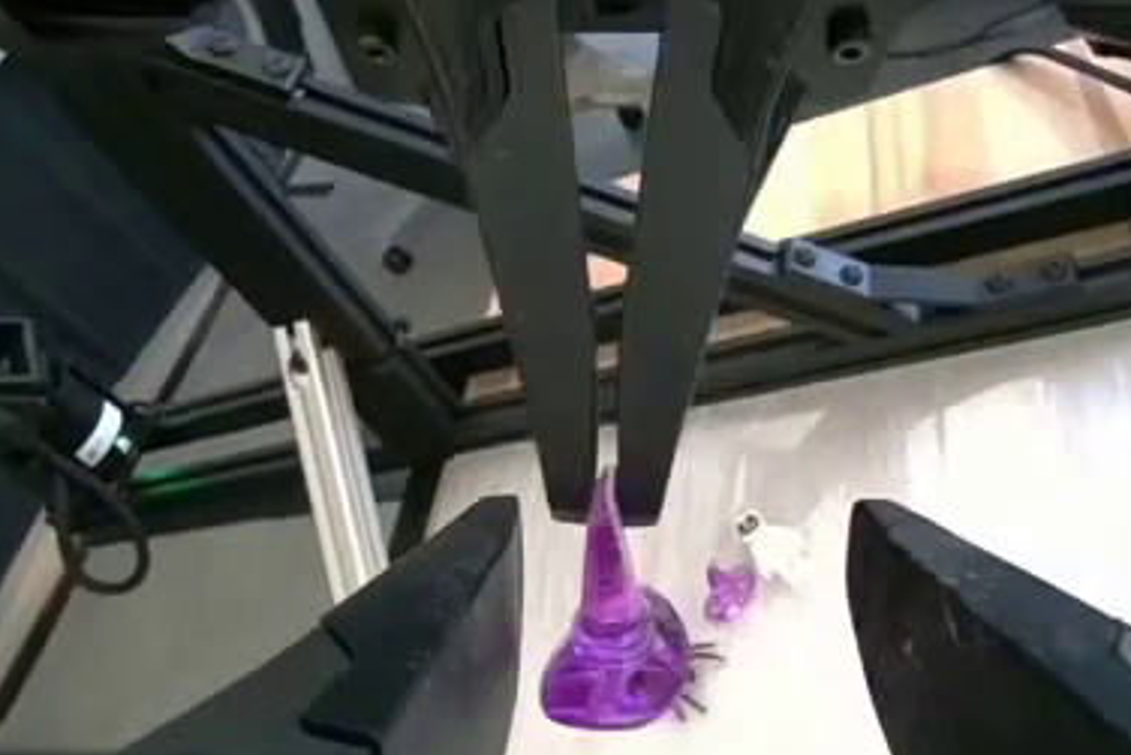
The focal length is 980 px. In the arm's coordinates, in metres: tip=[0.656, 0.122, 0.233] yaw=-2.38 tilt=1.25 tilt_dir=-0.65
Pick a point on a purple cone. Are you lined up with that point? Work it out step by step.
Purple cone: pixel (618, 663)
Spot straight below the gripper: (708, 557)
Gap right in the image ≈ -0.008 m
Gap up in the image ≈ -0.016 m
Image right, in the arm's axes = (cos(yaw), sin(yaw)) = (cos(-2.38), sin(-2.38)) = (-0.724, -0.690)
Image up, in the arm's axes = (-sin(yaw), cos(yaw)) = (0.690, -0.724)
Move = gap right × image right + gap up × image up = -0.008 × (-0.724, -0.690) + (-0.016) × (0.690, -0.724) = (-0.005, 0.017) m
Target = tip + move = (0.656, 0.122) + (-0.005, 0.017) = (0.651, 0.139) m
Length of the move = √((-0.005)² + 0.017²) = 0.018 m
Lined up (within 0.02 m)? 0.018 < 0.02, so yes
